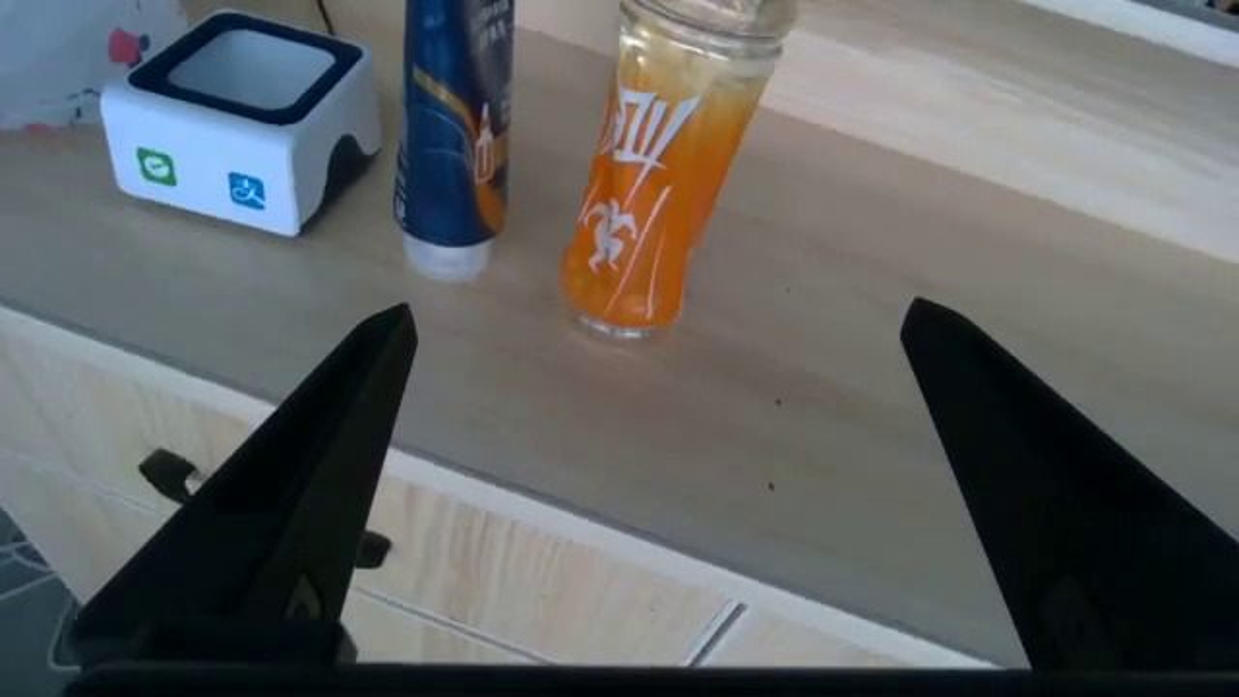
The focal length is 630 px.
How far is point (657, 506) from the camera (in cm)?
26.5
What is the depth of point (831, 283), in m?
0.407
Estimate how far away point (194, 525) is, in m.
0.071
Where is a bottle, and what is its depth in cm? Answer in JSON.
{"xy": [457, 30], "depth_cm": 23.6}
